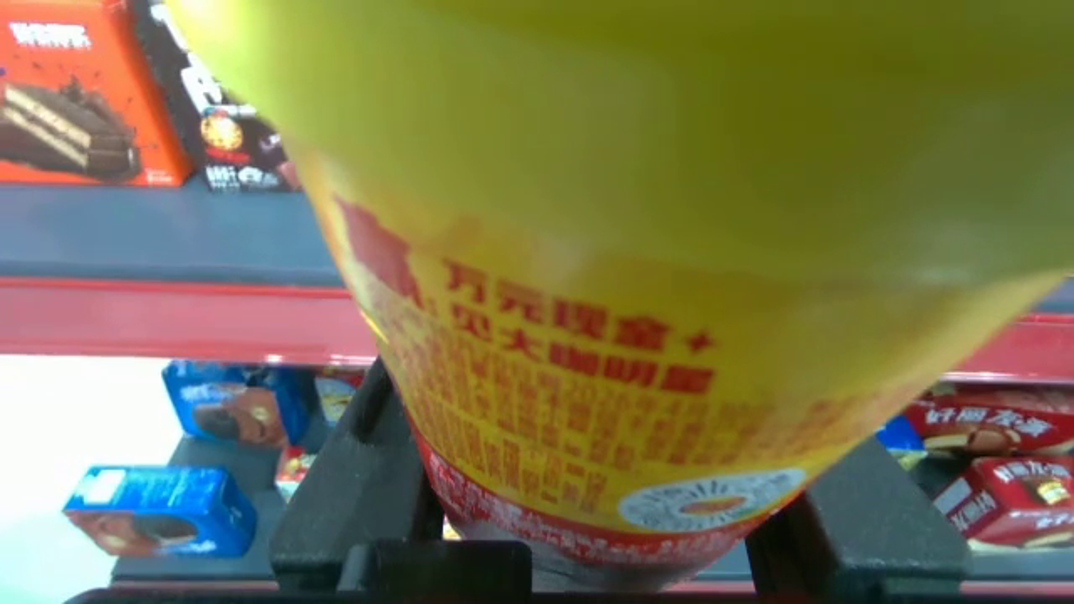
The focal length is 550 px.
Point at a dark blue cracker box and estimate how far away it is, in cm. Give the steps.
Position in the image: (170, 510)
Edges: (160, 467), (160, 554)
Span in the image = 554 - 467 = 87 px
Physical span ≈ 8.8 cm
Distance from the camera = focal length * physical span / span in the image = 550 * 8.8 / 87 = 55.6 cm
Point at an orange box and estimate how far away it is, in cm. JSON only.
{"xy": [88, 135], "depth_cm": 29.5}
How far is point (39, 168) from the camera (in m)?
0.31
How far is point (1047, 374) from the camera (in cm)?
30.9
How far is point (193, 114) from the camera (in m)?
0.29
